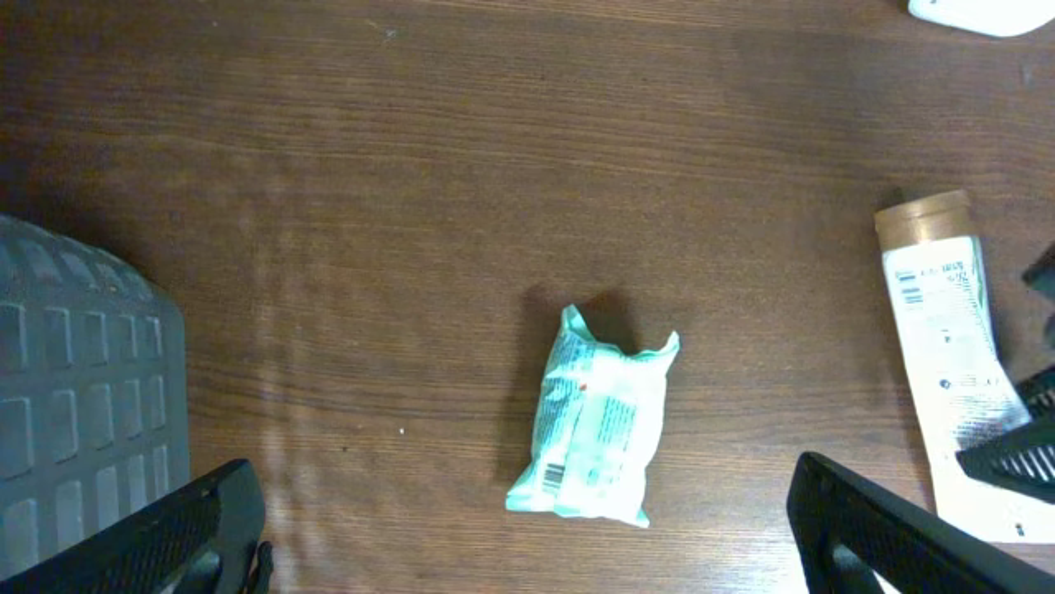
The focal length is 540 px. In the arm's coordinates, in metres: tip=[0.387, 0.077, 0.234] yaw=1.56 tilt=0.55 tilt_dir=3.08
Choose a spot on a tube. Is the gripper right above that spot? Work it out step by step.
Tube: pixel (968, 403)
Where the gripper would land: (517, 387)
Error right in the picture: about 0.267 m
Error up in the picture: about -0.007 m
Picture right, in the arm's axes = (cos(yaw), sin(yaw)) = (cos(1.56), sin(1.56)) = (0.011, 1.000)
Picture up, in the arm's axes = (-sin(yaw), cos(yaw)) = (-1.000, 0.011)
Move = error right * picture right + error up * picture up = 0.267 * (0.011, 1.000) + (-0.007) * (-1.000, 0.011) = (0.010, 0.267) m
Goal = tip + move = (0.387, 0.077) + (0.010, 0.267) = (0.397, 0.344) m
Length of the move = sqrt(0.010^2 + 0.267^2) = 0.267 m
Lined up (within 0.02 m)? 0.267 >= 0.02, so no
